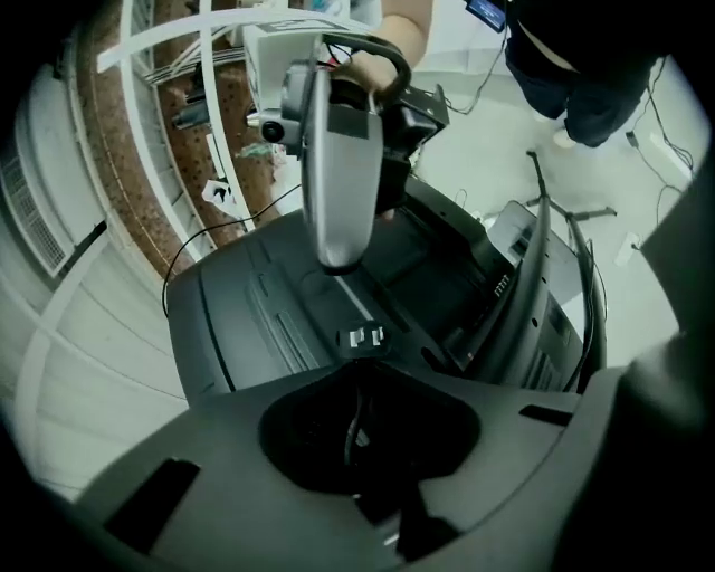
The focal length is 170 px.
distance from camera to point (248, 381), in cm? 17.7 cm.
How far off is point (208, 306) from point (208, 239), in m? 1.672 m.
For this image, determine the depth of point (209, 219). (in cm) 124.8 cm.
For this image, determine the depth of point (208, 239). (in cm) 129.0 cm.
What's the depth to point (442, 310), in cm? 24.1 cm.
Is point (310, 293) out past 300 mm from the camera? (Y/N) N.
